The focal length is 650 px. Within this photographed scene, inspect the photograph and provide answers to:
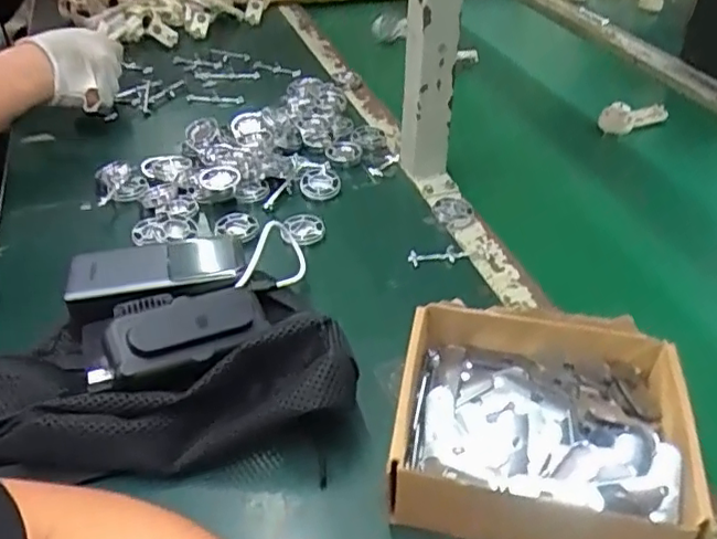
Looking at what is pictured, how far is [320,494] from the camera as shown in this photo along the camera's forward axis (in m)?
0.404

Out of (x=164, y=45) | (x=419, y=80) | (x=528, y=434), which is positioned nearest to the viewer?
(x=528, y=434)

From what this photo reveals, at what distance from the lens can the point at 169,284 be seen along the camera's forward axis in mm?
478

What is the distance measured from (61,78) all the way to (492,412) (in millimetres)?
515

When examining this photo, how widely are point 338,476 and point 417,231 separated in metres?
0.263

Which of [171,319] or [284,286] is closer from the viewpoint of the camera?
[171,319]

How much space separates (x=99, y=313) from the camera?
0.466 meters

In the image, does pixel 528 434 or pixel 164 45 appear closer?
pixel 528 434

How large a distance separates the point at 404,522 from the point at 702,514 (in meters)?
0.158

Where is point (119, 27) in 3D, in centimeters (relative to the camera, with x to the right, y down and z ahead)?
(-33.7, -34.1, 91.8)

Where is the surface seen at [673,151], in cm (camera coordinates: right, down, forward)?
(41.3, -15.4, 85.3)

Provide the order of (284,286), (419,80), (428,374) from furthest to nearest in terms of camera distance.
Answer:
(419,80) → (284,286) → (428,374)

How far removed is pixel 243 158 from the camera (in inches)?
25.91

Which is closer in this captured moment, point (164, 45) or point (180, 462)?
point (180, 462)

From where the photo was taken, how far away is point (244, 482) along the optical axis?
40.4cm

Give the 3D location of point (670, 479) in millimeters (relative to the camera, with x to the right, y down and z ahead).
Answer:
(172, 116, 360)

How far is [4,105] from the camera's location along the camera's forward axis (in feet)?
2.135

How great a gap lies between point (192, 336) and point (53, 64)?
37.8 centimetres

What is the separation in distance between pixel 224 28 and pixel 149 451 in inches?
33.99

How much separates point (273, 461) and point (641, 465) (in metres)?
0.218

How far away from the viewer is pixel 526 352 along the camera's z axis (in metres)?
0.461

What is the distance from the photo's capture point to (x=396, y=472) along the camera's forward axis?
1.170ft

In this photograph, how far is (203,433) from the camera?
407 mm
